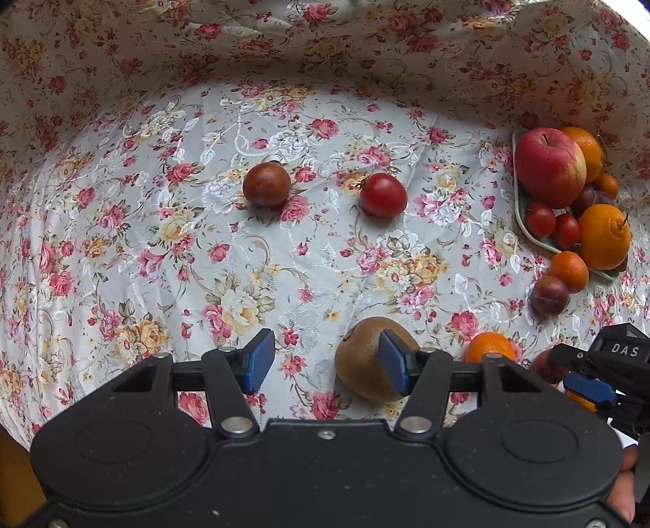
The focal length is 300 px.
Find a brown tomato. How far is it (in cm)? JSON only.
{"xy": [266, 184], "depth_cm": 20.2}
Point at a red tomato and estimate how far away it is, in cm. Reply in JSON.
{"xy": [383, 195], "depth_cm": 21.1}
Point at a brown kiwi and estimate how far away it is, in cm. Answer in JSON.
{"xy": [365, 359], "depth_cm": 16.5}
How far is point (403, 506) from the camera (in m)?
0.038
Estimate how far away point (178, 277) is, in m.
0.207
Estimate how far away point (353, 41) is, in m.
0.234
